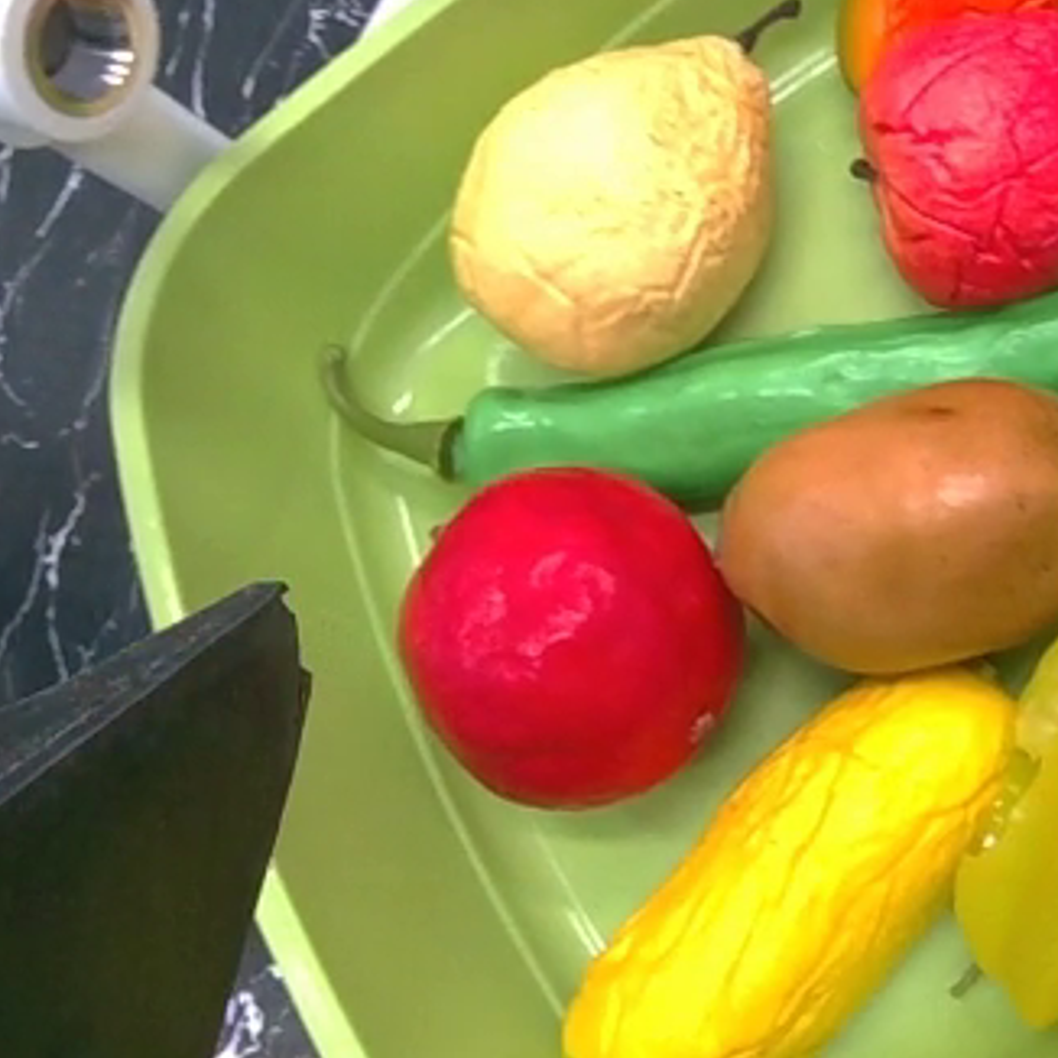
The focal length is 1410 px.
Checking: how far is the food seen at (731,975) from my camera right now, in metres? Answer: 0.276 m
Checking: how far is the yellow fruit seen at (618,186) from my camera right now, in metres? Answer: 0.314 m
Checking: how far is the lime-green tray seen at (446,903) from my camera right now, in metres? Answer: 0.312 m
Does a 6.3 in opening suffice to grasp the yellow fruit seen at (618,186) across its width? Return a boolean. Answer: true
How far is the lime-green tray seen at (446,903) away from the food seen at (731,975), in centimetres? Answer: 7.3 cm
